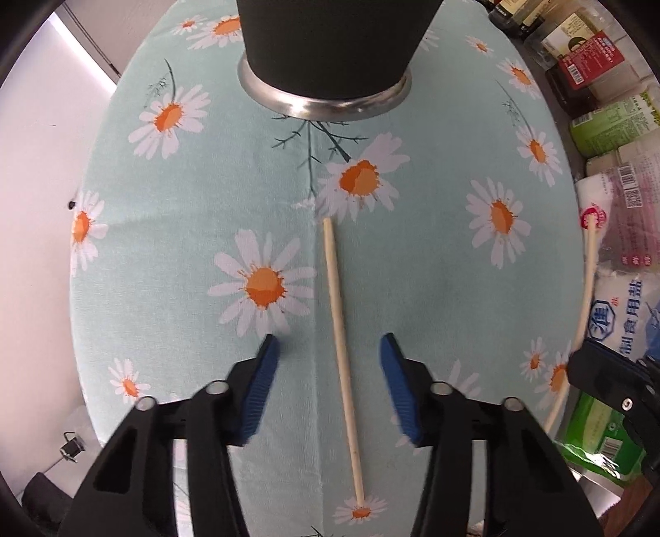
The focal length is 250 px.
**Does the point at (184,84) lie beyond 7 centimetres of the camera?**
yes

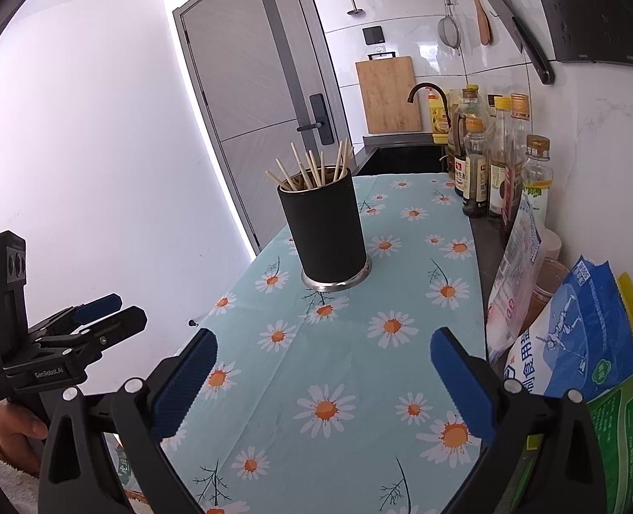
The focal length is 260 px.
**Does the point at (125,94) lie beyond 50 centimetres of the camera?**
yes

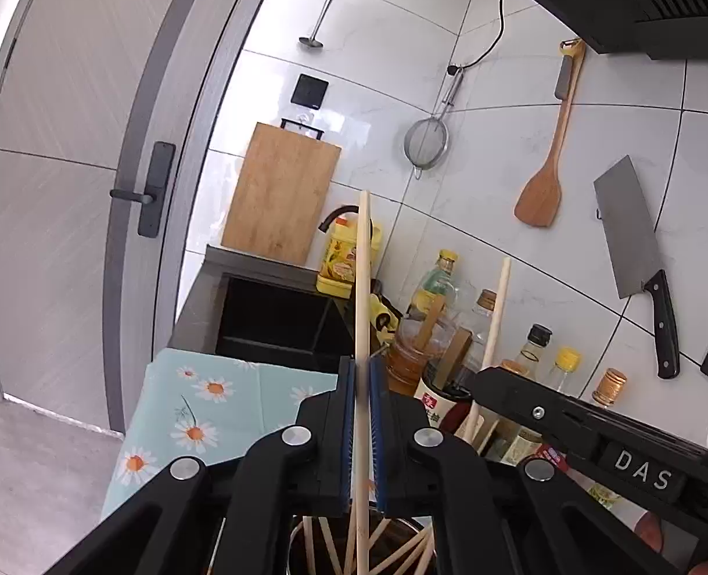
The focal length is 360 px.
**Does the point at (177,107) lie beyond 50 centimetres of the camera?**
yes

